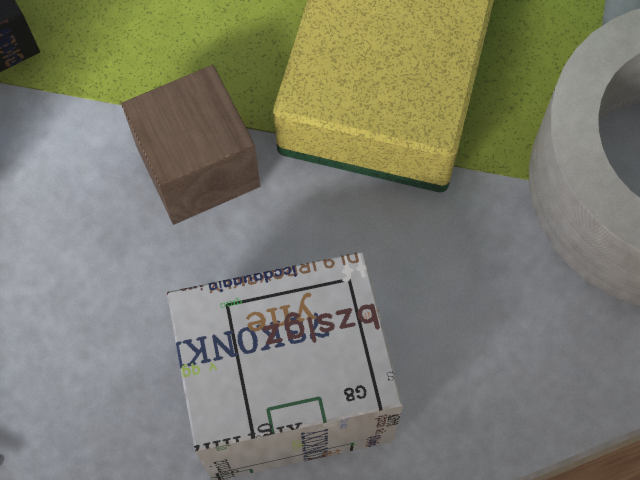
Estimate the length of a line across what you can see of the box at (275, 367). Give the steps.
Physical size ≈ 6.8 cm
Endpoints: (184, 387), (387, 344)
Size in pixels = √((387 - 184)² + (387 - 344)²) = 208 px
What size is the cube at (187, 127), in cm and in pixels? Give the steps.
Physical size ≈ 5.3 cm
Endpoints: (168, 83), (220, 203)
Size in pixels = √((220 - 168)² + (203 - 83)²) = 131 px
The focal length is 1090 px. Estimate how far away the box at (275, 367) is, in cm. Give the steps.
Depth = focal length × physical size / size in pixels = 1090 × 6.8 / 208 = 35.6 cm
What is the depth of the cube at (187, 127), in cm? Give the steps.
Depth = focal length × physical size / size in pixels = 1090 × 5.3 / 131 = 44.1 cm
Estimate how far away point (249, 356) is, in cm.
36.2
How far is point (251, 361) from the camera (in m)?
0.362
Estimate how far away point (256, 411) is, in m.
0.356
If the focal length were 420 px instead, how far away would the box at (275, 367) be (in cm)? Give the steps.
Depth = focal length × physical size / size in pixels = 420 × 6.8 / 208 = 13.7 cm
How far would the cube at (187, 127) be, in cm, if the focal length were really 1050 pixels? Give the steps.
Depth = focal length × physical size / size in pixels = 1050 × 5.3 / 131 = 42.5 cm
